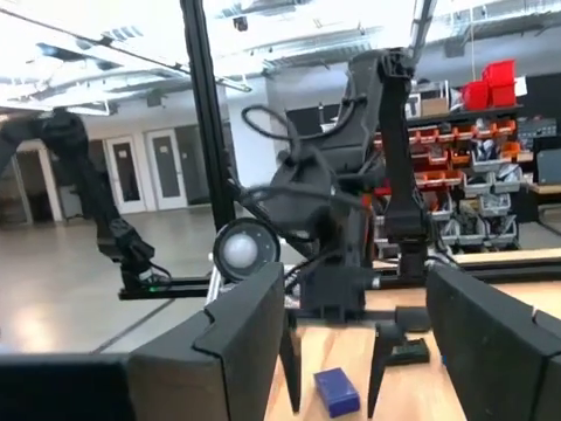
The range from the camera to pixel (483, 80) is 2.02 m.
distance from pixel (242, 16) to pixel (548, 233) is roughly 3.86 m
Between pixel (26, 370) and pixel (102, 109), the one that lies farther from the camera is pixel (102, 109).
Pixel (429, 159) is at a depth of 2.18 m.
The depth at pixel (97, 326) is 3.02 m.
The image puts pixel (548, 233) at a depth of 3.17 m.
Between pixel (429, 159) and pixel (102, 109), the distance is 4.94 m.
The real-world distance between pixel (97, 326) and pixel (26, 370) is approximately 3.40 m.
